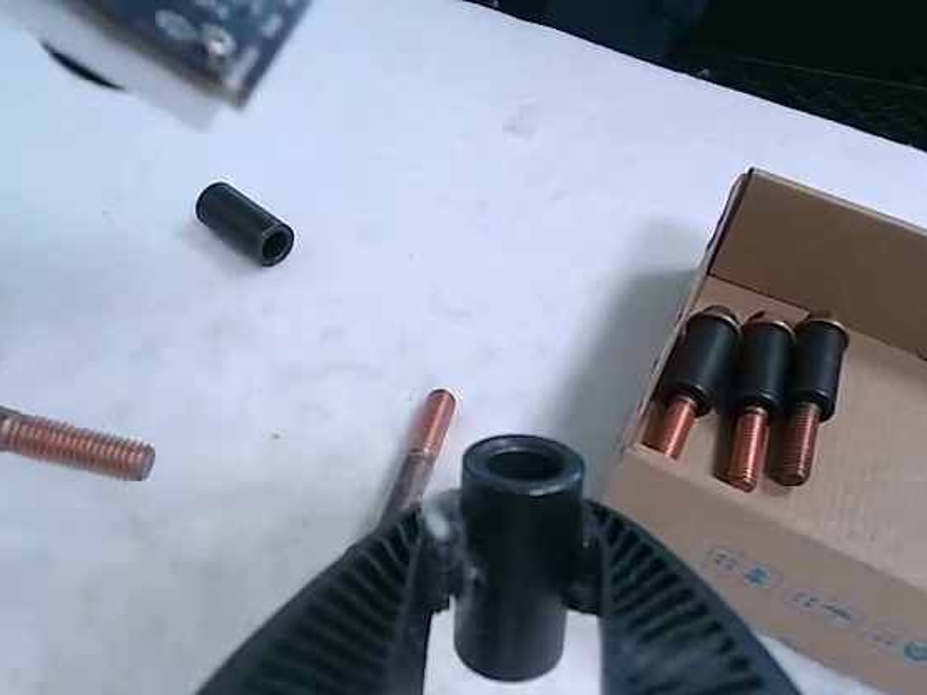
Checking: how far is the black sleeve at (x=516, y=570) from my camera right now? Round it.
~12 centimeters
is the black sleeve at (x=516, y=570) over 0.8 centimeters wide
yes
